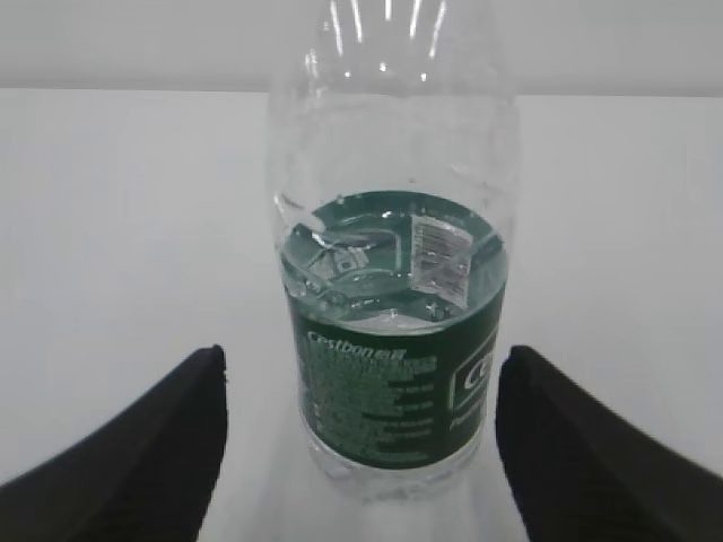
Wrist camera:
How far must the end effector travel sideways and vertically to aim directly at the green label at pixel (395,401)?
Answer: right: 9 mm, down: 17 mm
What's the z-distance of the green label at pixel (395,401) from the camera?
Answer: about 137 mm
